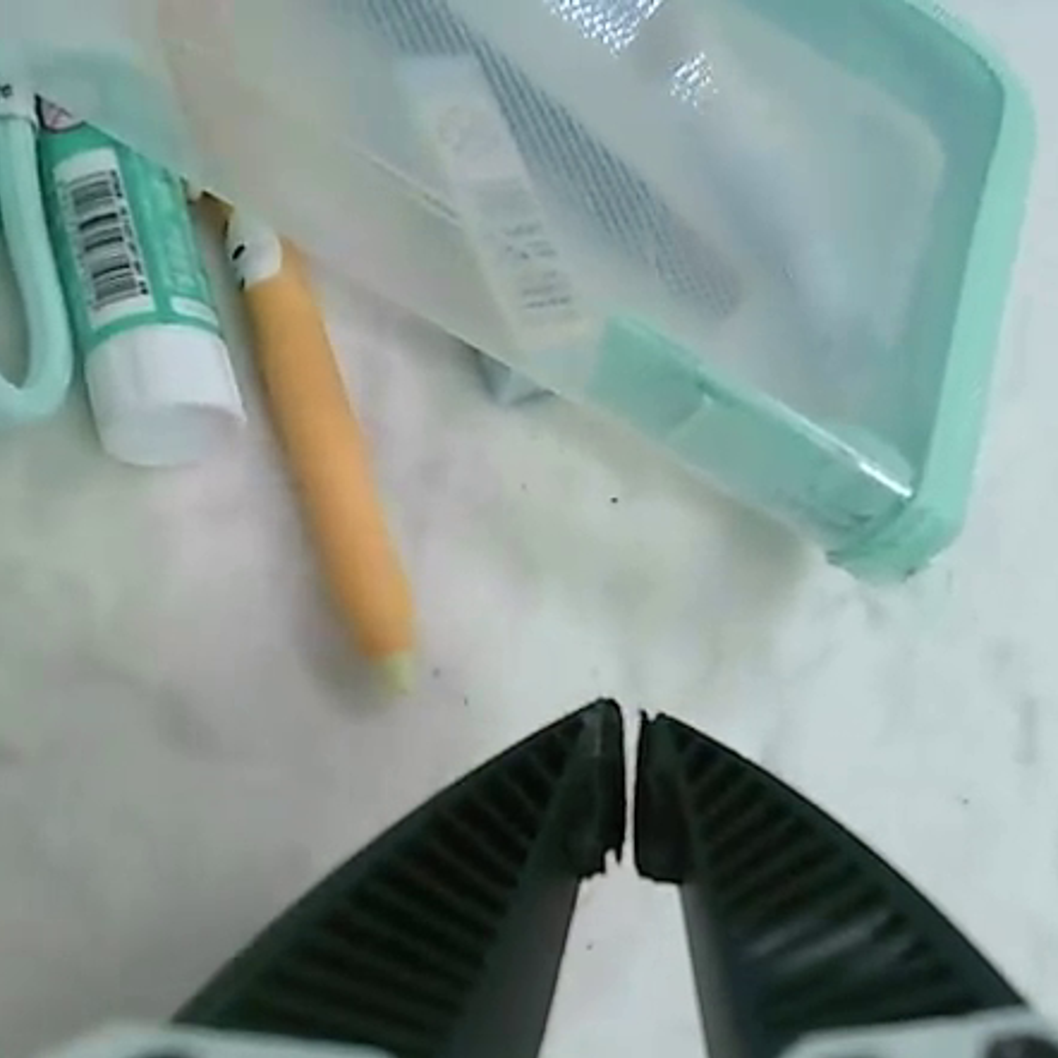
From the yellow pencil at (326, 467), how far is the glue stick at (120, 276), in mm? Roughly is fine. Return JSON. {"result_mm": 37}
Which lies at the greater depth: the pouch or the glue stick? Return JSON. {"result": "pouch"}
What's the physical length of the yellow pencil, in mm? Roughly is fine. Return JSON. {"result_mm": 76}
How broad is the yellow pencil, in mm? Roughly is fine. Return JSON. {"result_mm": 12}
